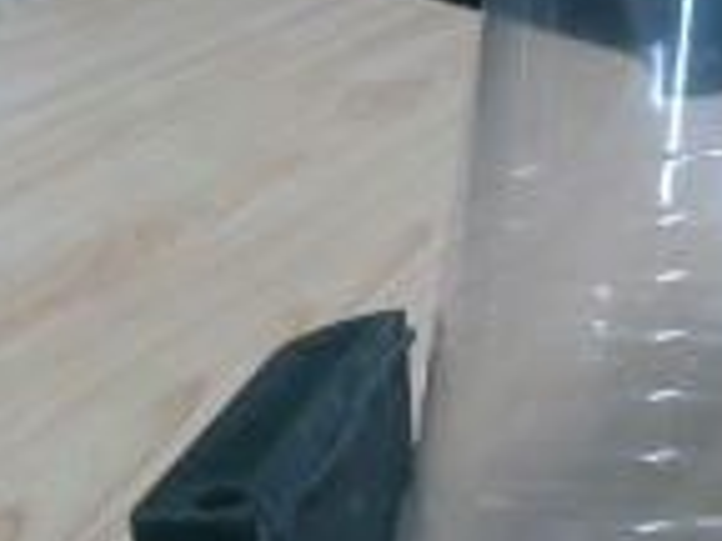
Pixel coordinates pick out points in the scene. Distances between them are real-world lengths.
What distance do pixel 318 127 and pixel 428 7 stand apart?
0.110 metres

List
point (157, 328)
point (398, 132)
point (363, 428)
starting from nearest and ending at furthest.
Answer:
point (363, 428) < point (157, 328) < point (398, 132)

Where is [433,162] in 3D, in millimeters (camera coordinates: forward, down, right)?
(357, -34, 24)

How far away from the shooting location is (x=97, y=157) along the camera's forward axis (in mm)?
375

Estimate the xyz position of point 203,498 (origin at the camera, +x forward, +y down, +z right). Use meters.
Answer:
(0.074, 0.015, -0.010)

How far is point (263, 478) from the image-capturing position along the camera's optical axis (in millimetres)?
75

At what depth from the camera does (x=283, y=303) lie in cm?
30.1

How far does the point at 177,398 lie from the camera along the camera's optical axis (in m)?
0.272

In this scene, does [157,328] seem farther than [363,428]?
Yes

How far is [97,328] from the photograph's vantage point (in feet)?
0.984

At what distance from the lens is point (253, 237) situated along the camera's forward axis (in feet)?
1.077

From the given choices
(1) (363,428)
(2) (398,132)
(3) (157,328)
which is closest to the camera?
(1) (363,428)

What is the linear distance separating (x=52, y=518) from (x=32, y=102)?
205 millimetres

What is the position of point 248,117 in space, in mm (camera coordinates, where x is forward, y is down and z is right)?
(392, -51, -35)

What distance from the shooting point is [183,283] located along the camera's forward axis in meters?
0.312

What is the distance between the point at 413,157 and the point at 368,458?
280mm

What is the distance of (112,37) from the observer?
0.456 m

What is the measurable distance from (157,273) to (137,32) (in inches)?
6.65

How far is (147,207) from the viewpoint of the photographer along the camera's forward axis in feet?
1.139

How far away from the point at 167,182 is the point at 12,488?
0.130 metres

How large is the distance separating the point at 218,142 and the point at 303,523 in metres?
0.311
